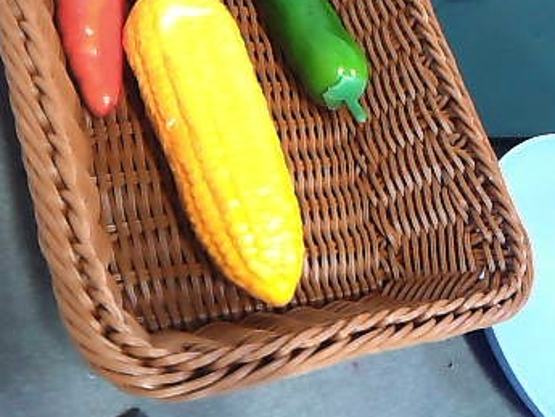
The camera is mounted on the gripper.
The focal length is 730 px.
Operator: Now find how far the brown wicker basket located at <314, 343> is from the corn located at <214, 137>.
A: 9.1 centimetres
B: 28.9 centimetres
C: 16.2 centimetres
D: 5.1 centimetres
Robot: A
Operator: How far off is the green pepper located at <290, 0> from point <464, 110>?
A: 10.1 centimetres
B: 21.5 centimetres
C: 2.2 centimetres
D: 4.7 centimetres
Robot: A
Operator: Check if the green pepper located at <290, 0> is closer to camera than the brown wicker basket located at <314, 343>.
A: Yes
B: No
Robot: B
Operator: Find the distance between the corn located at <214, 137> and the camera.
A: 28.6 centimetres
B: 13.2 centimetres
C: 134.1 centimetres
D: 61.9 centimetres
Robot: A
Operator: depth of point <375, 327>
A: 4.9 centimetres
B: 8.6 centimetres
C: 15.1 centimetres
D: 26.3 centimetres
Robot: D
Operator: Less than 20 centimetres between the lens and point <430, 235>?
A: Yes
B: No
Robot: B
